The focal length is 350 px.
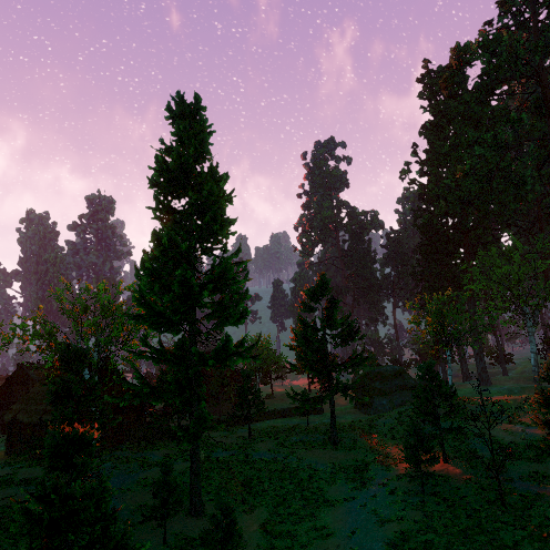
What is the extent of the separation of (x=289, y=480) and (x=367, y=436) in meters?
9.49

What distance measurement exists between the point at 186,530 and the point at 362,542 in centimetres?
889

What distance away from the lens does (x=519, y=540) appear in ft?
40.9

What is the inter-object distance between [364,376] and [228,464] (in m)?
19.6

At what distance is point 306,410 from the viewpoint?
36.5 m

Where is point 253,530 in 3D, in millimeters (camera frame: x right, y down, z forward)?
(-1117, 13076, 17167)

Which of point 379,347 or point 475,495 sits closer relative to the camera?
point 475,495

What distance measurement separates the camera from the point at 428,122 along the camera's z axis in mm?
46555

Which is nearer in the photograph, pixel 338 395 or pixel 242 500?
pixel 242 500

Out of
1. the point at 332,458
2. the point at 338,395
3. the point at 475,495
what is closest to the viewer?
the point at 475,495

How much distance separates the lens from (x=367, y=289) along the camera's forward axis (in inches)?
2725

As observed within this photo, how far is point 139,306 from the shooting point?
1895 cm

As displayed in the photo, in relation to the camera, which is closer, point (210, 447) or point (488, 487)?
point (488, 487)

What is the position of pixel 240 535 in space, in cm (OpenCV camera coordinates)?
(-120, 892, 1150)

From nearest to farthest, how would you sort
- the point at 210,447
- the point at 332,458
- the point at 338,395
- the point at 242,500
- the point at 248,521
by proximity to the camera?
the point at 248,521 < the point at 242,500 < the point at 332,458 < the point at 210,447 < the point at 338,395

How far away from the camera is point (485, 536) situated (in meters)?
13.2

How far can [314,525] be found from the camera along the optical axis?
1733 centimetres

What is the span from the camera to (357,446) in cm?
2740

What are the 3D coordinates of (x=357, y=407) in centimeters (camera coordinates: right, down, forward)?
(963, 1561, 4048)

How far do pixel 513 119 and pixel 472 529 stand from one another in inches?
1495

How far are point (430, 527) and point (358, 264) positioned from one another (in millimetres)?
59895

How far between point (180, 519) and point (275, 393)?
1845 inches

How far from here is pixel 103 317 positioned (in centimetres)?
2840
